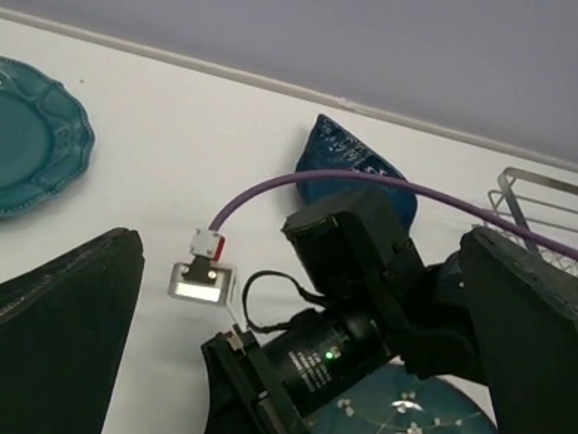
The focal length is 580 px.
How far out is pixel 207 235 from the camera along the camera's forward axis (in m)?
0.423

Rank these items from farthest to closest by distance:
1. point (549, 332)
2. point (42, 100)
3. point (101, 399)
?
point (42, 100) > point (101, 399) > point (549, 332)

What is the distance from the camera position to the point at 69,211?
1.689ft

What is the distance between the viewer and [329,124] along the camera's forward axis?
2.320ft

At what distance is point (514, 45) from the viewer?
2.587ft

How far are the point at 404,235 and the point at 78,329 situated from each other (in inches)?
12.19

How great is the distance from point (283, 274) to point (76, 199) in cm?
19.8

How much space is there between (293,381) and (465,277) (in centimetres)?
25.5

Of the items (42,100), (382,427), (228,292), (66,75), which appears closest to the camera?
(228,292)

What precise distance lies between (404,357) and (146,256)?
255mm

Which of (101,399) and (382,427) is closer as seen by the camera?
(101,399)

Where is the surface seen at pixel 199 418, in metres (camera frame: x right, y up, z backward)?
(-0.065, -0.148, -0.446)

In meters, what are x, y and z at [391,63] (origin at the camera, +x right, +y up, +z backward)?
(0.144, 0.216, -0.796)

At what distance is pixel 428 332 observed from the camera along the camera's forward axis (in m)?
0.348

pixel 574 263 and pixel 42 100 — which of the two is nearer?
pixel 42 100

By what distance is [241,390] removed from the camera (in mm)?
377

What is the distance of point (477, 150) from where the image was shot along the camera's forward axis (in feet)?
2.885

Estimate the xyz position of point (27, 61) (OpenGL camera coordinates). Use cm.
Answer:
(-27.5, 16.4, -61.4)

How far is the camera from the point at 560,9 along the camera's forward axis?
2.455 feet

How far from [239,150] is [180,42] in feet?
0.626

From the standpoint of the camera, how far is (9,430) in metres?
0.094

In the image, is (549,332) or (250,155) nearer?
(549,332)

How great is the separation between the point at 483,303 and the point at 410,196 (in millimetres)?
558
